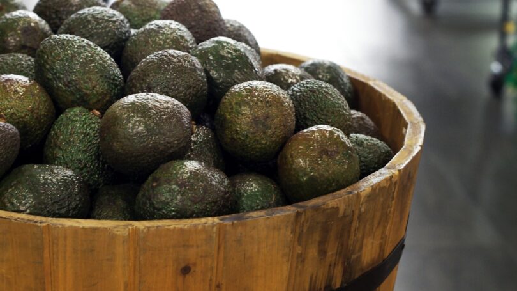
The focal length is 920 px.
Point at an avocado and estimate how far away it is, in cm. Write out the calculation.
Position in the image: (185, 192)
Endpoints: (136, 196), (230, 188)
Size in the image = √((230 − 136)² + (196 − 188)²) = 94 px
True size ≈ 8.8 cm
Depth = focal length × true size / size in the image = 920 × 8.8 / 94 = 86.1 cm
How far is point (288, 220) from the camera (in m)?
0.842
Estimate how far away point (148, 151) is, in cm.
88.2
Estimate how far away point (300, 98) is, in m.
1.018
